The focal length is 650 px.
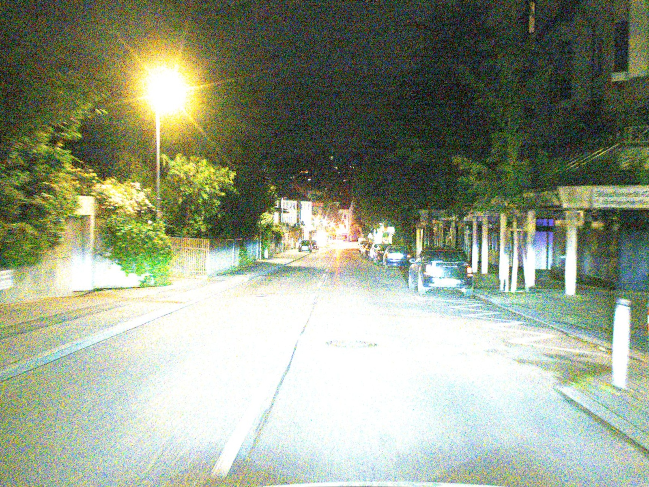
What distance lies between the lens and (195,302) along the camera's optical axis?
676 inches

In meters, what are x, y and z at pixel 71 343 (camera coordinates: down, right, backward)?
(1.38, -3.67, -9.73)

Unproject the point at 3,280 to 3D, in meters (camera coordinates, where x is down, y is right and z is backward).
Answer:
(0.74, -6.77, -14.17)

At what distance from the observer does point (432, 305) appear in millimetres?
16817

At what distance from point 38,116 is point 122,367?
10.4 m

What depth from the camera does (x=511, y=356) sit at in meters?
8.88

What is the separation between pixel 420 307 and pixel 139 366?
9.18 meters

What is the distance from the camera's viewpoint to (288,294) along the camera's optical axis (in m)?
19.8

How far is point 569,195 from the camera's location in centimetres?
1822

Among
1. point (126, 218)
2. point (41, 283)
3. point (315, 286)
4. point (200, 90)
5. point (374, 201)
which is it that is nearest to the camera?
point (41, 283)

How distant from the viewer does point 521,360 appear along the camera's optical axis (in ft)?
28.5

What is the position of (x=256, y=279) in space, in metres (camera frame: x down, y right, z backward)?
(1.48, -2.90, -28.29)

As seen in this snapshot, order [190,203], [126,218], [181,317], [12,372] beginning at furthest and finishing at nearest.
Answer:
[190,203] → [126,218] → [181,317] → [12,372]

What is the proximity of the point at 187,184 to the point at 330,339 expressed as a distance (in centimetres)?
2100

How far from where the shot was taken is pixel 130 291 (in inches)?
776

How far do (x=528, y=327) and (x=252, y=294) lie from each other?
984 centimetres

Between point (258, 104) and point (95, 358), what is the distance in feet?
67.2

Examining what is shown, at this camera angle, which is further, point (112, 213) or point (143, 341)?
point (112, 213)

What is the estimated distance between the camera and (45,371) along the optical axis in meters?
8.16

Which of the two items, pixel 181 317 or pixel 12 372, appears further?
pixel 181 317

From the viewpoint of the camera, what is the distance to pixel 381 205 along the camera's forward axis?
6045cm

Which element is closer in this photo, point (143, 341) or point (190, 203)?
point (143, 341)

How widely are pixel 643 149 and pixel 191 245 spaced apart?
16626mm
